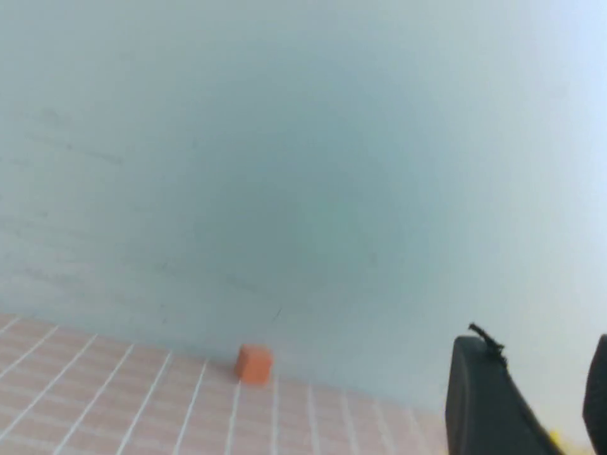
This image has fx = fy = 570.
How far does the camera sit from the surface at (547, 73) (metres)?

0.599

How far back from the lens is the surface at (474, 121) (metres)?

0.606

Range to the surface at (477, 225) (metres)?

0.632

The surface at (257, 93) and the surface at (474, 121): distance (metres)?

0.231

